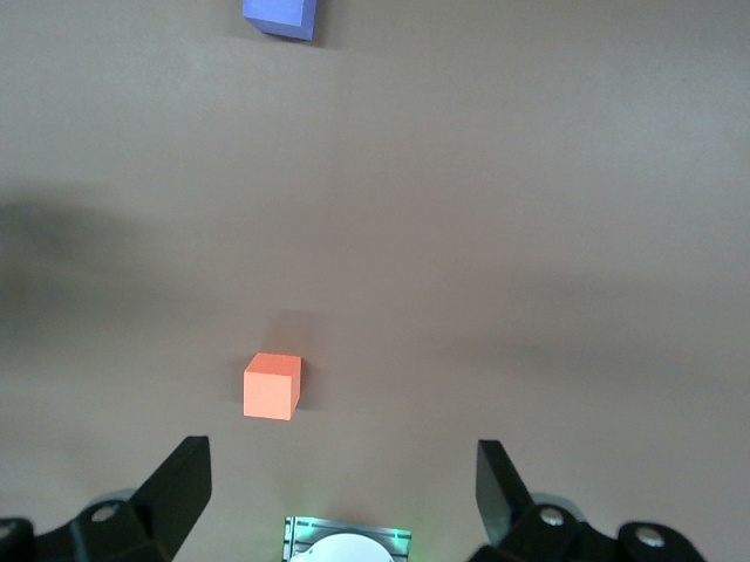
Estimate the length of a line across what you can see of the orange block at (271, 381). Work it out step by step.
Actual size ~ 8.3 cm
Edges: (270, 418), (273, 353)
Apparent size = sqrt((273 - 270)**2 + (418 - 353)**2) = 65 px
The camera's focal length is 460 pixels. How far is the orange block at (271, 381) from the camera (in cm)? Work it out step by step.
Distance = focal length * actual size / apparent size = 460 * 8.3 / 65 = 58.7 cm
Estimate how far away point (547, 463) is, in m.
0.65
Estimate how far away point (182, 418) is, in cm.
65.1
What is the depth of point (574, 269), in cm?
57.0
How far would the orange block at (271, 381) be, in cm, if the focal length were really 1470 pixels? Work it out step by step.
Distance = focal length * actual size / apparent size = 1470 * 8.3 / 65 = 187.7 cm
